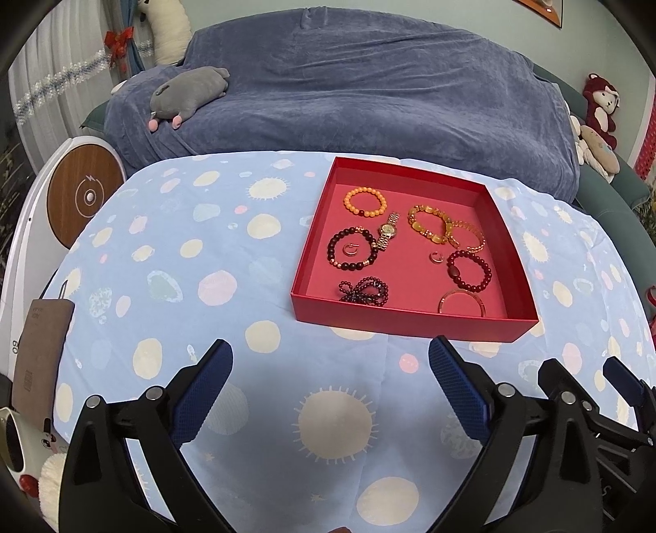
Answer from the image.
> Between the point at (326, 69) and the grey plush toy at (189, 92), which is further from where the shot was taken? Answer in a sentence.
In terms of distance to the camera, between the grey plush toy at (189, 92) and the point at (326, 69) the larger belongs to the point at (326, 69).
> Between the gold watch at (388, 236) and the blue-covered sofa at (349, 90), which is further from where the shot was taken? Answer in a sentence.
In terms of distance to the camera, between the blue-covered sofa at (349, 90) and the gold watch at (388, 236) the larger belongs to the blue-covered sofa.
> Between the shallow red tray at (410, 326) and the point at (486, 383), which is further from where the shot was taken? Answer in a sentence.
In terms of distance to the camera, between the point at (486, 383) and the shallow red tray at (410, 326) the larger belongs to the shallow red tray at (410, 326).
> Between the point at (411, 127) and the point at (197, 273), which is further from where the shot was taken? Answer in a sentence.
In terms of distance to the camera, between the point at (197, 273) and the point at (411, 127) the larger belongs to the point at (411, 127).
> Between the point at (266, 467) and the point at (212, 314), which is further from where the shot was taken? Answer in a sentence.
In terms of distance to the camera, between the point at (212, 314) and the point at (266, 467) the larger belongs to the point at (212, 314).
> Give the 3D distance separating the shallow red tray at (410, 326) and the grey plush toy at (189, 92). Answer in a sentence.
distance from the shallow red tray at (410, 326) to the grey plush toy at (189, 92) is roughly 116.9cm
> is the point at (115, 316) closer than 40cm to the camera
Yes.
